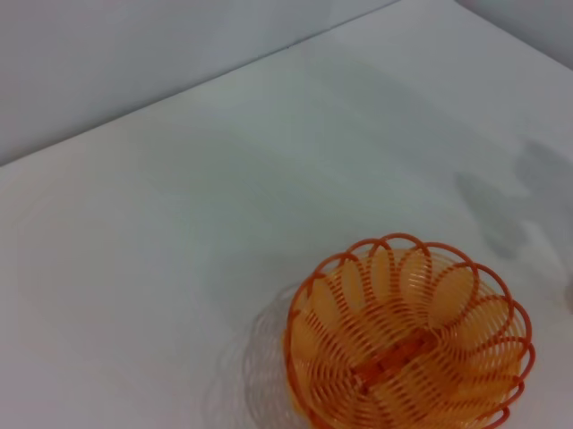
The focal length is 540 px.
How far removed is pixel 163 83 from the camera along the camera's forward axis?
0.481 metres

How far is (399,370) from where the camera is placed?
0.360m

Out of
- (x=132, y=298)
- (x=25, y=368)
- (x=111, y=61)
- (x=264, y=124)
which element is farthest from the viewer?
(x=264, y=124)

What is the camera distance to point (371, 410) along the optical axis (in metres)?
0.334

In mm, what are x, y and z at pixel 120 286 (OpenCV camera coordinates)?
(-102, 45, 351)

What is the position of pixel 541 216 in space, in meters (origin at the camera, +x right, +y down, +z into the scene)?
(0.251, 0.000, 0.530)

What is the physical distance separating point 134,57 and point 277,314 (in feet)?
0.752

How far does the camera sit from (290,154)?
0.488m

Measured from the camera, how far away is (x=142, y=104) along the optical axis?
18.77 inches

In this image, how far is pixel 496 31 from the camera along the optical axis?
2.665ft

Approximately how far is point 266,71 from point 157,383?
1.171 feet

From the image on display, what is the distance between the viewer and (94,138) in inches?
17.06

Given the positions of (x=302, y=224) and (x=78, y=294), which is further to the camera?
(x=302, y=224)

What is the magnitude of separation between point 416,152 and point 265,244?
0.218 meters

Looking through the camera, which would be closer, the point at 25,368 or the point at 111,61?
the point at 25,368

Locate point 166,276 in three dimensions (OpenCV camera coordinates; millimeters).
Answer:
(-76, 40, 365)

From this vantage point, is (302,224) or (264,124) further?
(264,124)

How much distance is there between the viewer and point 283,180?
1.513 feet

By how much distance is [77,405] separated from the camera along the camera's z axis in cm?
29.6

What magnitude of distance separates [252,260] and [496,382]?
18.0cm

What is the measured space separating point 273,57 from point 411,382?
377 millimetres

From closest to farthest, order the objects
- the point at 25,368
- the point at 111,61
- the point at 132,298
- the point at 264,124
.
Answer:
the point at 25,368
the point at 132,298
the point at 111,61
the point at 264,124

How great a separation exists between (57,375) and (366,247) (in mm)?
240
